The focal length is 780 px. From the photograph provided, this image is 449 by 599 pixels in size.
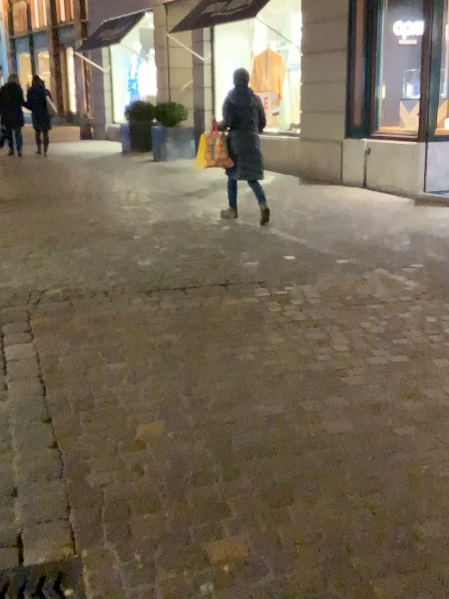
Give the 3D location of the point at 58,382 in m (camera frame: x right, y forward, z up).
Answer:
(-0.74, 3.51, -0.37)

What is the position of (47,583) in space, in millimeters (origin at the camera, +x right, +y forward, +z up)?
(-492, 2209, -792)

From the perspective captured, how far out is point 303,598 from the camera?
205cm

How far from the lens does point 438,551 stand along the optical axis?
2.24 m

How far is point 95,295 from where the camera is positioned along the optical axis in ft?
15.9

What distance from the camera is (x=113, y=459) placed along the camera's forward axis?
2.82m

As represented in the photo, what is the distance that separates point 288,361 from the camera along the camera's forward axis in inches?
147

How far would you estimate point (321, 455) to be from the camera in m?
2.81

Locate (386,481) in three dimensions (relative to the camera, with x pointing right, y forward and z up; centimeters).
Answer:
(55, 263, -61)

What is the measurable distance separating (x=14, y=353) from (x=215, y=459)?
1511mm

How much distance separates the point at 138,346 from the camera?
394 centimetres

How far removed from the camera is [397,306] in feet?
14.9

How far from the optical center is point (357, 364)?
3.68 metres
